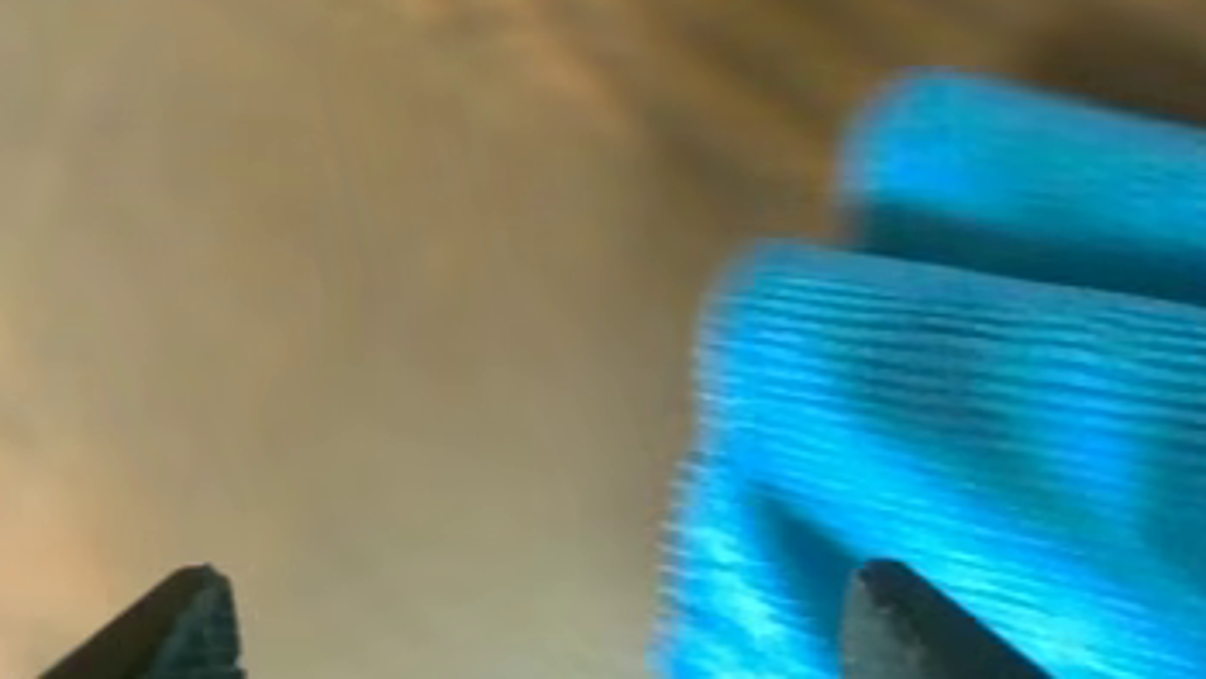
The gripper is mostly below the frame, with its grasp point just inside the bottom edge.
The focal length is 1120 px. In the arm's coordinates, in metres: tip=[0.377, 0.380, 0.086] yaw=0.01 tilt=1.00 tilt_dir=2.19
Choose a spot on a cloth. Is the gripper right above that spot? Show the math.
Cloth: pixel (1190, 380)
Where the gripper would land: (813, 646)
Error right in the picture ≈ 0.044 m
Error up in the picture ≈ 0.025 m
Picture right, in the arm's axes = (cos(yaw), sin(yaw)) = (cos(0.01), sin(0.01)) = (1.000, 0.010)
Picture up, in the arm's axes = (-sin(yaw), cos(yaw)) = (-0.010, 1.000)
Move = error right × picture right + error up × picture up = 0.044 × (1.000, 0.010) + 0.025 × (-0.010, 1.000) = (0.044, 0.025) m
Goal = tip + move = (0.377, 0.380) + (0.044, 0.025) = (0.421, 0.405) m
Length of the move = √(0.044² + 0.025²) = 0.051 m
Lined up (within 0.02 m)? 0.051 ≥ 0.02, so no
